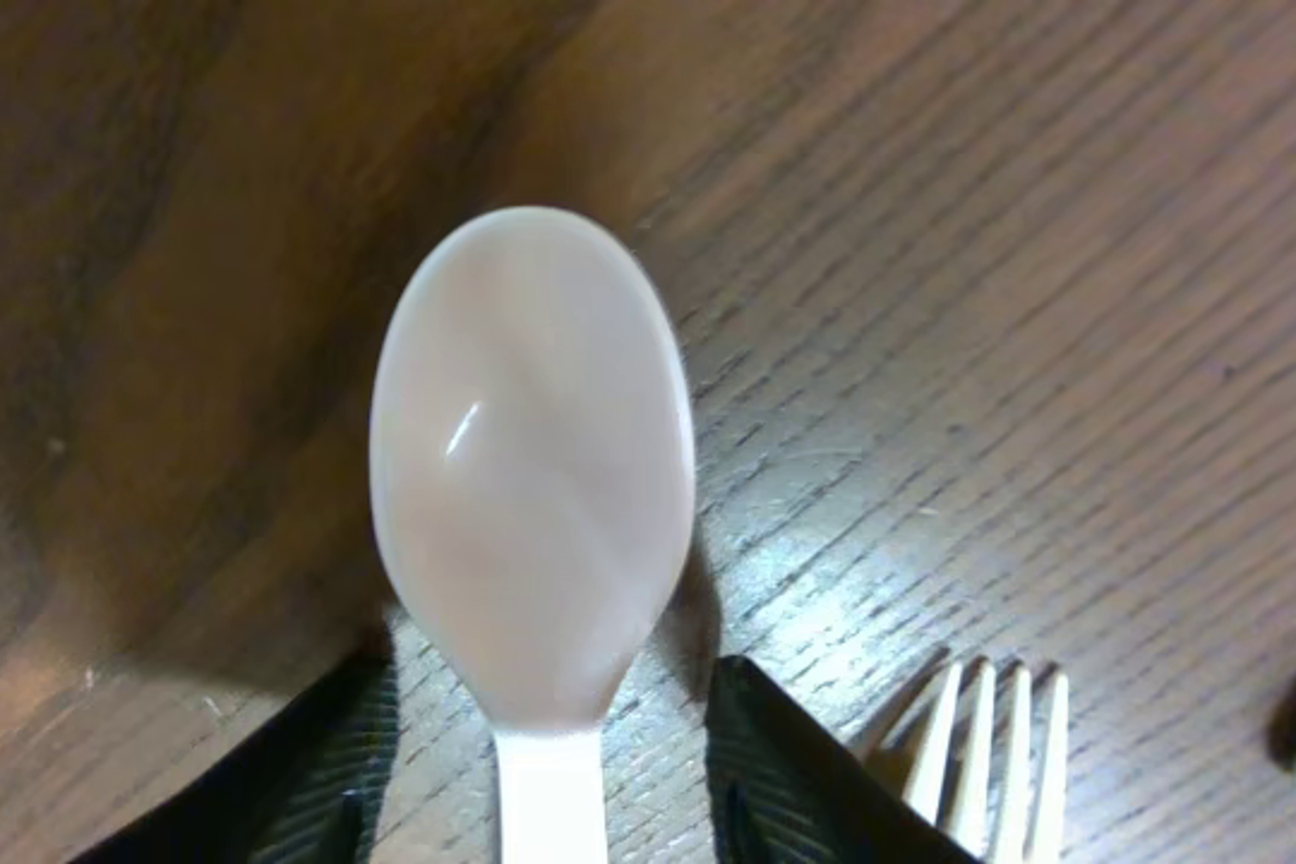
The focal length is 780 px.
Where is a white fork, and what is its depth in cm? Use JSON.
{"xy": [925, 781], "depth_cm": 10.5}
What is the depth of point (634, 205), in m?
0.078
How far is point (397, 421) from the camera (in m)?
0.078
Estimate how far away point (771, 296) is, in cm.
8.2
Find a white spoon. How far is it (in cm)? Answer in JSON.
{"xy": [531, 440], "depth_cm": 7.8}
